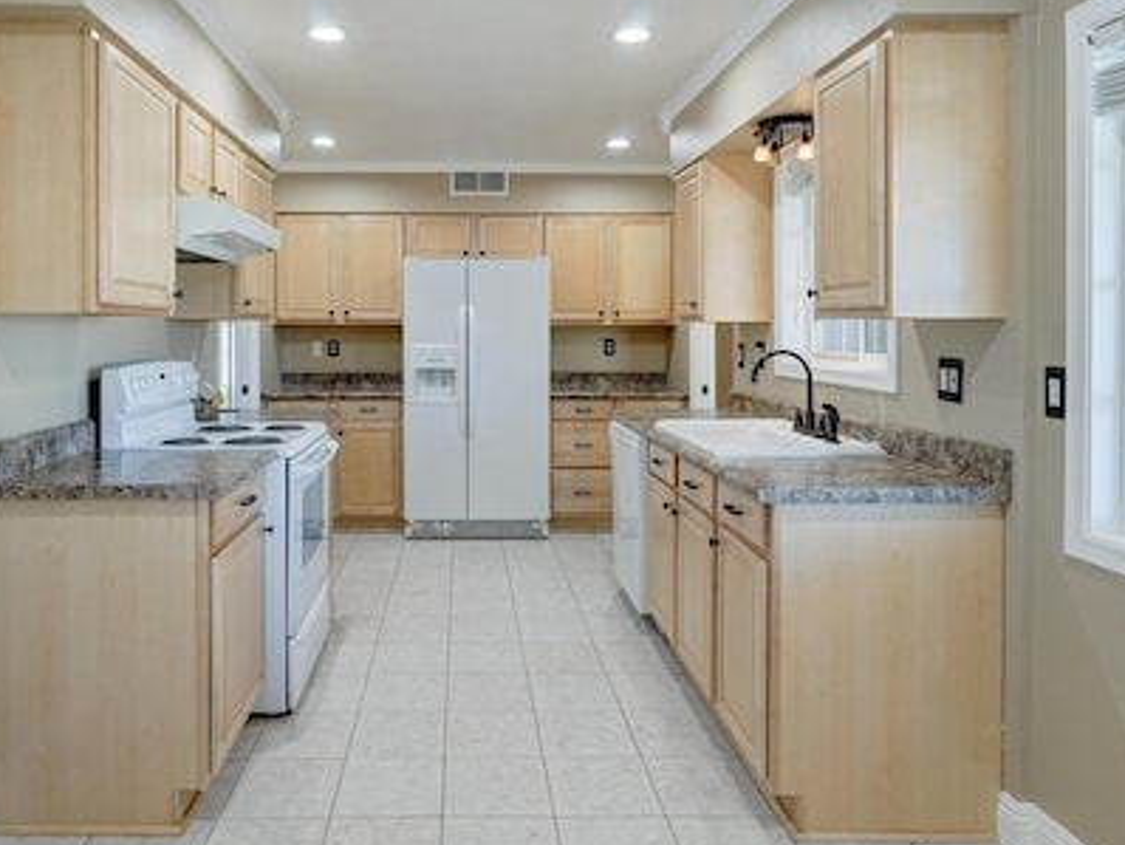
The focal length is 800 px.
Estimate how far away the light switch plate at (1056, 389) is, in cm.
198.6
